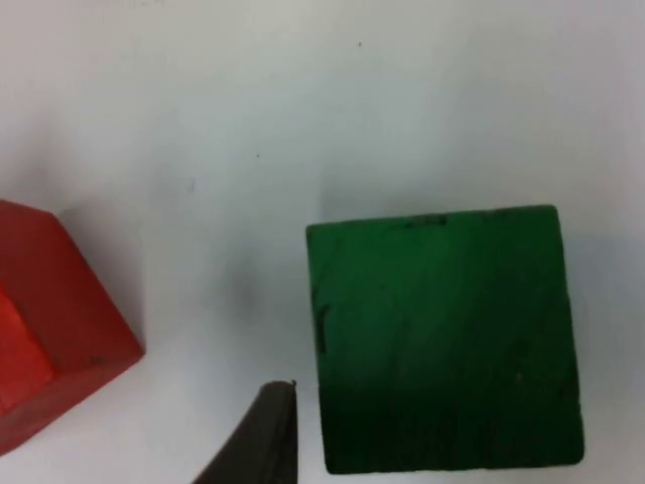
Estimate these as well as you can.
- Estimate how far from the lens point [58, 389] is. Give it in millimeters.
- I'd say 143 millimeters.
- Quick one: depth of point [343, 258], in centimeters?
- Its depth is about 12.2 centimeters.
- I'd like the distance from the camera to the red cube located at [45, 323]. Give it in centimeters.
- It's roughly 13.9 centimeters from the lens.
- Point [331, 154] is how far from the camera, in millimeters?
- Point [331, 154] sits about 177 millimeters away.
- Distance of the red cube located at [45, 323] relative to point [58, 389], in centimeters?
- Somewhere around 1.6 centimeters.
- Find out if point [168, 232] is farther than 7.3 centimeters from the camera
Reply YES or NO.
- YES.
